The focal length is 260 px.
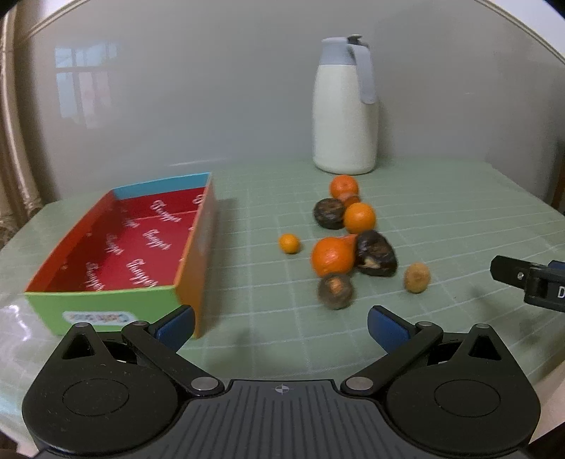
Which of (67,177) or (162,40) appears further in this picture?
(67,177)

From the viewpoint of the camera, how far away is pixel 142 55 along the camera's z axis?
38.9 centimetres

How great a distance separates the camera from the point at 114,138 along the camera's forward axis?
0.48 m

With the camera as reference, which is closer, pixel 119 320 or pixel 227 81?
pixel 119 320

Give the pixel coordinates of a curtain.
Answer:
(14,148)

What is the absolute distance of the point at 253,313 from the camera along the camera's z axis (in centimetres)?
21.1

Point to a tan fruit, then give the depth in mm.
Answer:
(417, 278), 207 mm

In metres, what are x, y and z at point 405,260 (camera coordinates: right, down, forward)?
(0.130, 0.017, 0.256)

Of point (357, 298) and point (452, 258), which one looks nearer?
point (357, 298)

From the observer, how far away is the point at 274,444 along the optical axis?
1.61 inches

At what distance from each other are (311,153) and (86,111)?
54.8 cm

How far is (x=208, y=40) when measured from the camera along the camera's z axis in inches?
15.59

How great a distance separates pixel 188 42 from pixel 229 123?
0.687 feet

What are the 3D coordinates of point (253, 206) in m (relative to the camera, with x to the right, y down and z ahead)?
(-0.042, -0.054, 0.374)

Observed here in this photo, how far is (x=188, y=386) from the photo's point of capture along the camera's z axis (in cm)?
5.8

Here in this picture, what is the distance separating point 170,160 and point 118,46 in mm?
313

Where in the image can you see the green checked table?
[441, 219]

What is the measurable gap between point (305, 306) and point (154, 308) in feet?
0.39

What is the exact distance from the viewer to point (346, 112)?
0.40 m

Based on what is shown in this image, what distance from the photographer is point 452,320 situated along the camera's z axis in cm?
18.3

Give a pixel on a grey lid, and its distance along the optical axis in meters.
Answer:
(336, 52), 0.348 meters
